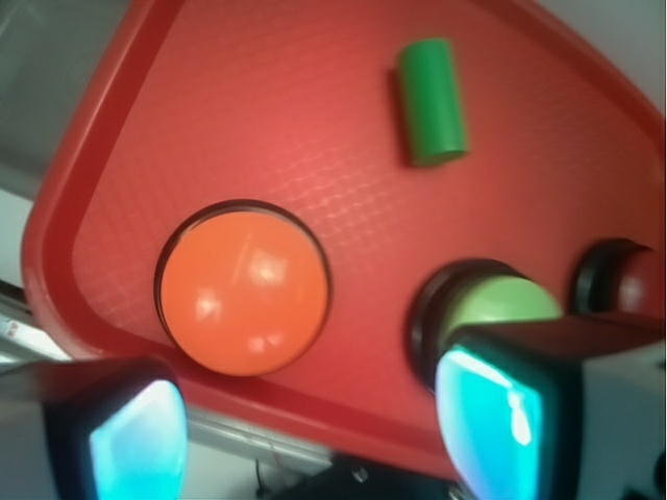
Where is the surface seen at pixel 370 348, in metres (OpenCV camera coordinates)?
(0.030, 0.052, 0.192)

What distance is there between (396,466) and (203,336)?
129 millimetres

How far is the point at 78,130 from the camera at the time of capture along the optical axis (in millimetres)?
153

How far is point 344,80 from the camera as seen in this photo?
7.55 inches

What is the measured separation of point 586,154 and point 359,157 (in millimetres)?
168

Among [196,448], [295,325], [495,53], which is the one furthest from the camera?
[495,53]

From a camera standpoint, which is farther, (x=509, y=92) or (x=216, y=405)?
(x=509, y=92)

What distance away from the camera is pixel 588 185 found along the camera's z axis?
0.736ft

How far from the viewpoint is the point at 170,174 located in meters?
0.175

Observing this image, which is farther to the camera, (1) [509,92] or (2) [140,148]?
(1) [509,92]

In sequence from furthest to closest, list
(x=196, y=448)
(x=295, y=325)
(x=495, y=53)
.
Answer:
1. (x=495, y=53)
2. (x=196, y=448)
3. (x=295, y=325)

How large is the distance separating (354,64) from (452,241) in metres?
0.117

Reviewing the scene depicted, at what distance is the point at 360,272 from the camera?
191 mm

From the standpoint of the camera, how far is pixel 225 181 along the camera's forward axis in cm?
17.9

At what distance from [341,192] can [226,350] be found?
102 millimetres

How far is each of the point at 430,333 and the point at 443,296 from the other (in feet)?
0.069

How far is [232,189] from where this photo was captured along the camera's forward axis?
0.180 metres

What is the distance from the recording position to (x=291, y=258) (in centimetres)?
14.6

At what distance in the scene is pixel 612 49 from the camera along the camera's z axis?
0.741 ft

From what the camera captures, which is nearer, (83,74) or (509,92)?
(83,74)

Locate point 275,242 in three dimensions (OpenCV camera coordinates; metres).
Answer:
(-0.017, -0.005, 0.145)

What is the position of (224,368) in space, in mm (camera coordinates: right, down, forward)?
(-39, 47, 143)

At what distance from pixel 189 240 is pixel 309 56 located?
0.125 metres
